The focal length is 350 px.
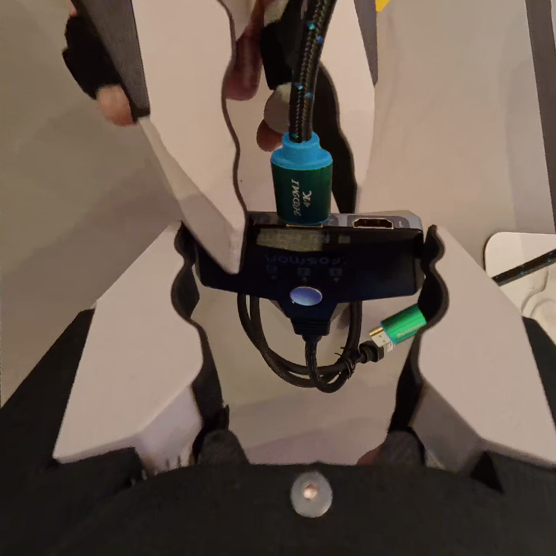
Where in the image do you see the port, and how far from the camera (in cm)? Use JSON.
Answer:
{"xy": [373, 223], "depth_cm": 12.8}

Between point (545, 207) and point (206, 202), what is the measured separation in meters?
0.477

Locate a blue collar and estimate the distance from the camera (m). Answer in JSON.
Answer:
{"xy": [301, 155], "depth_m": 0.106}

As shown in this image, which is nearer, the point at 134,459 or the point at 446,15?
the point at 134,459

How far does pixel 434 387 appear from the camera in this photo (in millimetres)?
68

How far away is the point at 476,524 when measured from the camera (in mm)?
47

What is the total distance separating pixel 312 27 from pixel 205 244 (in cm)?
7.2

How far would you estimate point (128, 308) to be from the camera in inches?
3.61

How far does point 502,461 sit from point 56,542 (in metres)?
0.068

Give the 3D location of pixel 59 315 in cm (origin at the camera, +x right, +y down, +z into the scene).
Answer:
(-16.1, 2.6, 27.8)

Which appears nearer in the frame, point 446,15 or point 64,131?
point 64,131

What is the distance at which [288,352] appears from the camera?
320mm

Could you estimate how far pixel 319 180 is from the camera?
0.111 m

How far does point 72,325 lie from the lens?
8.8cm

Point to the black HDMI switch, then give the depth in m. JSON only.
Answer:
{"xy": [366, 267], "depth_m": 0.132}

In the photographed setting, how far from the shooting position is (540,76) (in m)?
0.415

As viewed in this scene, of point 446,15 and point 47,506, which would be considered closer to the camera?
point 47,506

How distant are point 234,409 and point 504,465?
27.3 centimetres

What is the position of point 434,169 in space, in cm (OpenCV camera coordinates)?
(17.7, -12.3, 36.7)

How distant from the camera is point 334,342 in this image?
332 mm
